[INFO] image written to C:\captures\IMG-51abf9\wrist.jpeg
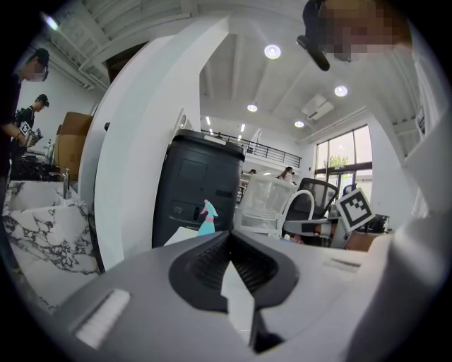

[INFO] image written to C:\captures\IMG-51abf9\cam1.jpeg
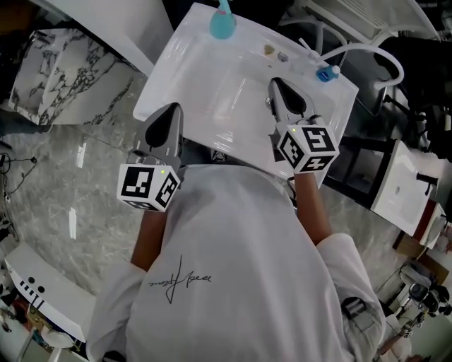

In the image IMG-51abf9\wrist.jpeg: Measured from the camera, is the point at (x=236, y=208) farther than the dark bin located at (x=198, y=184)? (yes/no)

Yes

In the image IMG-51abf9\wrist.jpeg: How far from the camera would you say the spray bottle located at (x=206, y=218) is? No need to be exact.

41 centimeters

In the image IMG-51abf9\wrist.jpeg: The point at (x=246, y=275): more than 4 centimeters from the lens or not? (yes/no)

Yes

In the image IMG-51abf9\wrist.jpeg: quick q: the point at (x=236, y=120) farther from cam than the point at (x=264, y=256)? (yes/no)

Yes

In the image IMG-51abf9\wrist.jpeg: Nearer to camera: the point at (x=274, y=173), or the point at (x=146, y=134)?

The point at (x=146, y=134)

